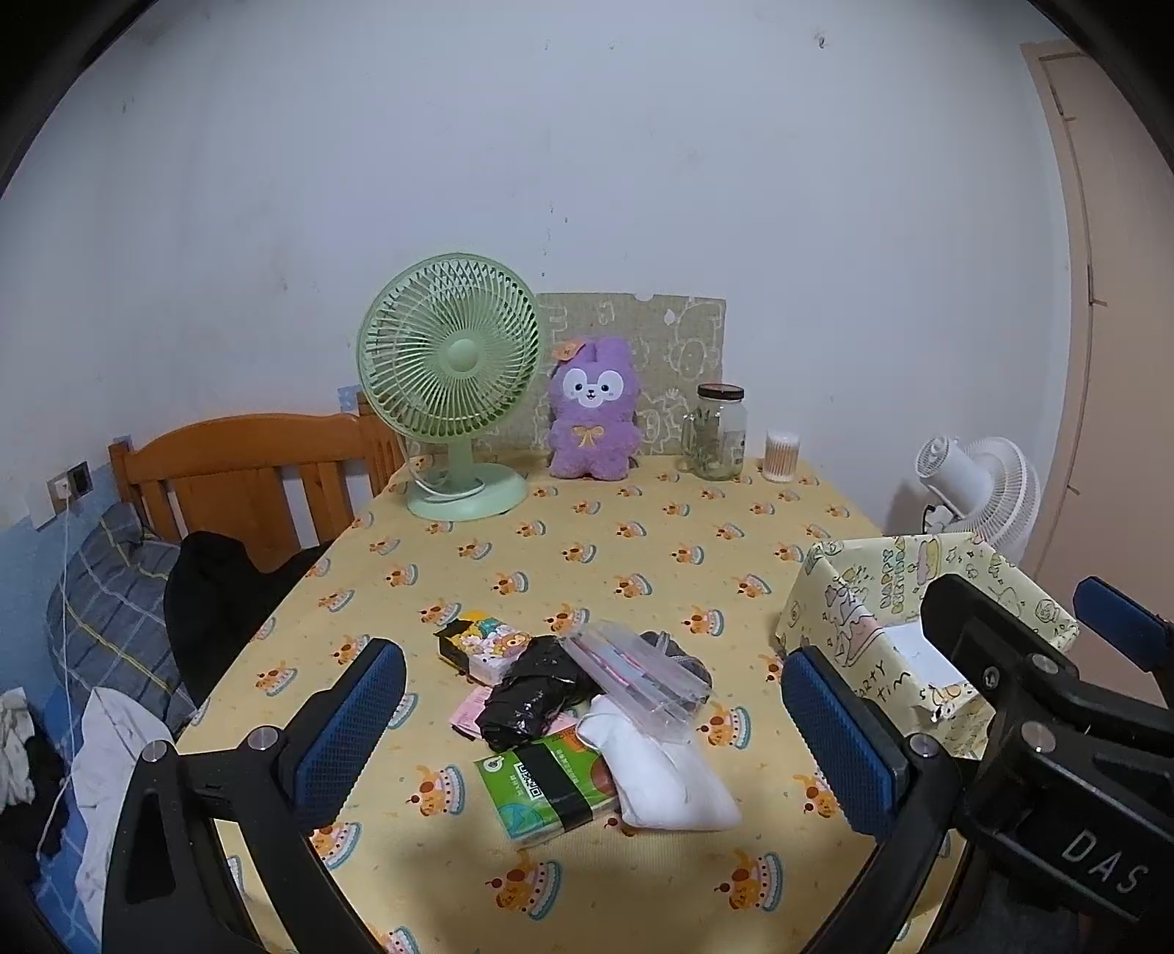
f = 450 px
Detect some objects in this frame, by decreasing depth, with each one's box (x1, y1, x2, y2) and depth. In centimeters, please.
1. cotton swab container: [762, 431, 800, 482], 66.9 cm
2. glass jar: [682, 383, 747, 481], 66.3 cm
3. purple plush toy: [549, 337, 641, 481], 66.0 cm
4. green desk fan: [357, 253, 542, 522], 43.6 cm
5. black plastic bag: [476, 637, 601, 752], 26.4 cm
6. patterned storage box: [776, 534, 1078, 757], 24.6 cm
7. clear plastic case: [563, 620, 711, 742], 22.8 cm
8. green tissue pack: [475, 727, 617, 848], 21.1 cm
9. white sock: [577, 695, 741, 831], 19.3 cm

